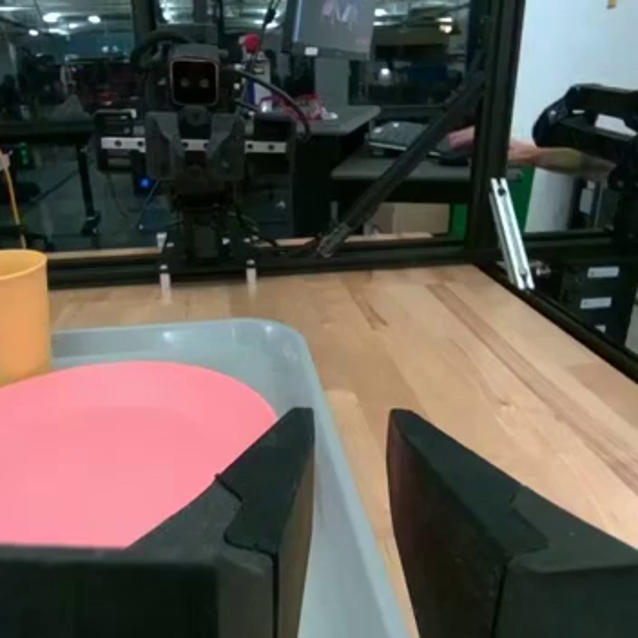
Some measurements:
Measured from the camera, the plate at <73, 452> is 405 millimeters away.
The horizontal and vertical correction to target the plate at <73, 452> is 164 millimeters left and 161 millimeters down.
